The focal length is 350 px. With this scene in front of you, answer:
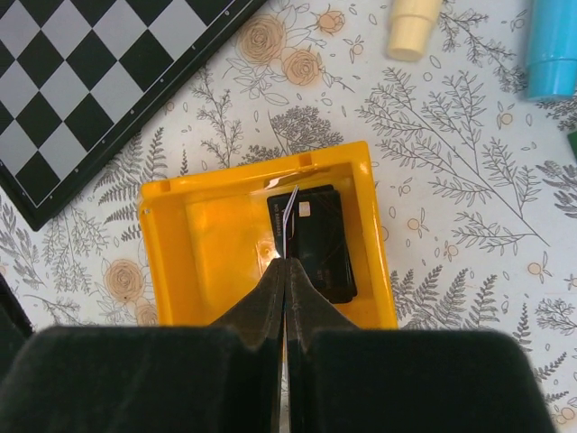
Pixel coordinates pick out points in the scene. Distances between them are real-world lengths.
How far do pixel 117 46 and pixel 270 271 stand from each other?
0.257 meters

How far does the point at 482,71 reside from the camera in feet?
0.809

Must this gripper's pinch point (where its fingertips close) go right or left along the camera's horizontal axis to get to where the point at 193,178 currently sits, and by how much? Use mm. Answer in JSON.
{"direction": "left", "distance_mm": 56}

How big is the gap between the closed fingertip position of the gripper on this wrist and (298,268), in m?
0.019

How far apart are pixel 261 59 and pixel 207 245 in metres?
0.156

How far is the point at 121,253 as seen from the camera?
0.317m

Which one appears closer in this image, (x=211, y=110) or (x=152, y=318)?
(x=211, y=110)

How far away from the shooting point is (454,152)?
25.4cm

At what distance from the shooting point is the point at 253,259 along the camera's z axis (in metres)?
0.287

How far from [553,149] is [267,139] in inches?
8.03

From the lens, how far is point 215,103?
0.289m

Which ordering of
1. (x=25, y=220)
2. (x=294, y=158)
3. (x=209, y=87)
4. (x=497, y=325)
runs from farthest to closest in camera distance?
(x=25, y=220)
(x=209, y=87)
(x=497, y=325)
(x=294, y=158)

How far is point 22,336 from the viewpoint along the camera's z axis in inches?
13.64

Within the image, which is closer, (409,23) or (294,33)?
(409,23)

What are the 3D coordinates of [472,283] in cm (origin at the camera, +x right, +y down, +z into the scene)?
(13.5, 4.6, 25.7)

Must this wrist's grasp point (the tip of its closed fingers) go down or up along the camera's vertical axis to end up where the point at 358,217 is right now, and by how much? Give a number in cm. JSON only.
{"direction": "up", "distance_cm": 2.1}

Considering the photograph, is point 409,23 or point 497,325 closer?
point 409,23

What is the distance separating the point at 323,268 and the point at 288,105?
129 millimetres

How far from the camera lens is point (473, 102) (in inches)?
9.81

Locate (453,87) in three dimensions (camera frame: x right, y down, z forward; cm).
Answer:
(11.8, -9.5, 25.1)

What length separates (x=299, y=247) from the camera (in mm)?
273

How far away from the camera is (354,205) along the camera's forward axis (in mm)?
268

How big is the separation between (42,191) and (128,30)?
0.511 feet

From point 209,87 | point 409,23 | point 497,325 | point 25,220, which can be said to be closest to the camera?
point 409,23

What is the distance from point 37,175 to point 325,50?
26.6 centimetres

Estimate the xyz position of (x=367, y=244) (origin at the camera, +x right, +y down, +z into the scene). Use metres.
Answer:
(0.043, 0.014, 0.195)

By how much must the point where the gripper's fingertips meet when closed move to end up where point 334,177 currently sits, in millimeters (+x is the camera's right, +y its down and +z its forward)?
(36, -52, 118)
